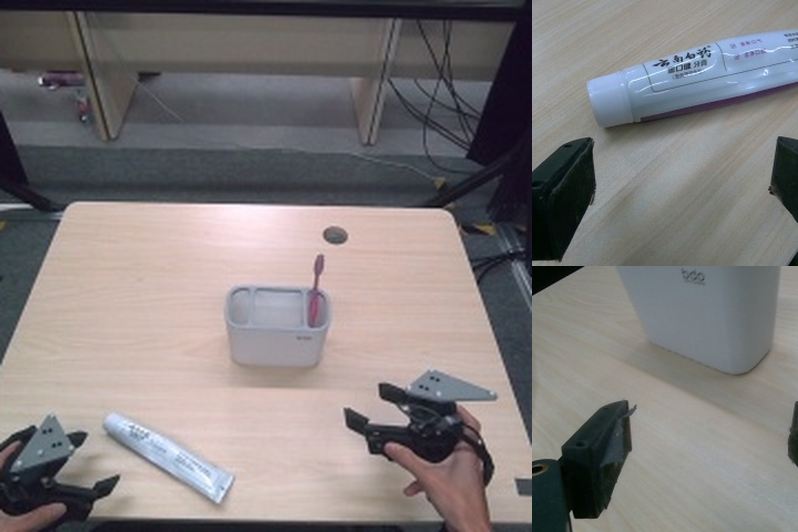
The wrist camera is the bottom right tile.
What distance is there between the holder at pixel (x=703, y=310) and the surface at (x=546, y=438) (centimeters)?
18.5 centimeters

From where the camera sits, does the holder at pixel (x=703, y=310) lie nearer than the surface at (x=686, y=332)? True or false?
true

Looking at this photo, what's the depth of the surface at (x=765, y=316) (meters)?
0.190 meters

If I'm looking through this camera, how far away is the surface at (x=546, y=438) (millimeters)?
240 millimeters

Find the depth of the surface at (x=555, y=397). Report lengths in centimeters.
27.7 centimeters

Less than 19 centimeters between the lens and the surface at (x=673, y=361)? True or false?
false

